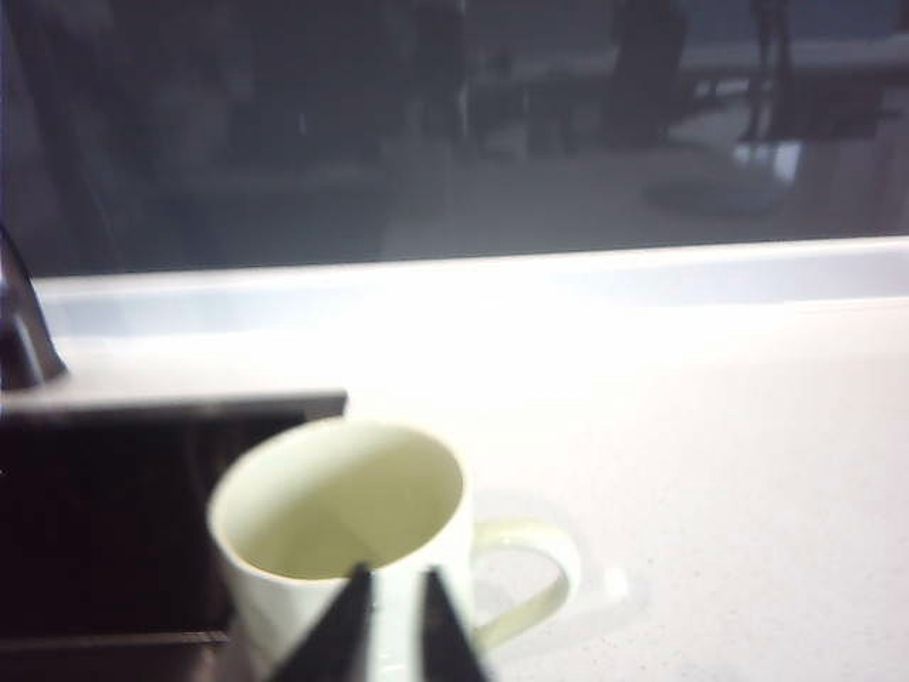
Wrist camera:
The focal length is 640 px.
* **the mug located at (341, 513) from gripper fingertips:** 6.7 inches
